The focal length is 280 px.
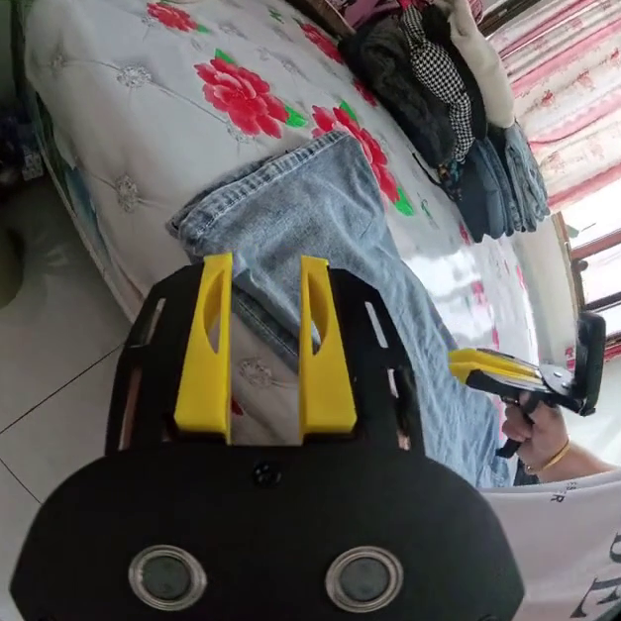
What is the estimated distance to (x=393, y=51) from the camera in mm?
464

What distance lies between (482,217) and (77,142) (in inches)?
40.89

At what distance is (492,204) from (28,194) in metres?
1.660

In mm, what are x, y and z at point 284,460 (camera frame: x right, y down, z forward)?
(-5, 32, 55)

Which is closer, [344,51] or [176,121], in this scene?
[176,121]

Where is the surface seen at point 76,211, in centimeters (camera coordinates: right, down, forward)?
(-50.8, -19.6, 44.0)

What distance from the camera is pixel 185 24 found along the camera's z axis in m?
0.223

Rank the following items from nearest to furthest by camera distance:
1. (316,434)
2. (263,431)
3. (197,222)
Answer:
(316,434), (197,222), (263,431)

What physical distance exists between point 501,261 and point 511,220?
0.557 m

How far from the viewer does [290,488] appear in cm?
5.1

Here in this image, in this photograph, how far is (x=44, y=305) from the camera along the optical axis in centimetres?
67.9

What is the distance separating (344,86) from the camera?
1.549 feet

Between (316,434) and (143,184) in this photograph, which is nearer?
(316,434)

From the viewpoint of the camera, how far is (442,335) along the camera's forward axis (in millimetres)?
449

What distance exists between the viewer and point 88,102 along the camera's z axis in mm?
164

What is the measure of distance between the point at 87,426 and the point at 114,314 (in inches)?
16.47

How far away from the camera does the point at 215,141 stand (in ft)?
0.751

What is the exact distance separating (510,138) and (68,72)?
1026 mm

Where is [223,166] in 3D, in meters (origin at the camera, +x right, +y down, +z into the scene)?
(-0.082, -0.136, 0.232)

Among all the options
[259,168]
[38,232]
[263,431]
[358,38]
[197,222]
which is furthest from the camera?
[38,232]

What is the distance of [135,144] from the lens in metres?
0.183

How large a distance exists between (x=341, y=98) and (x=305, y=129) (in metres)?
0.199

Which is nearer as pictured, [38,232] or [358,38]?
[358,38]
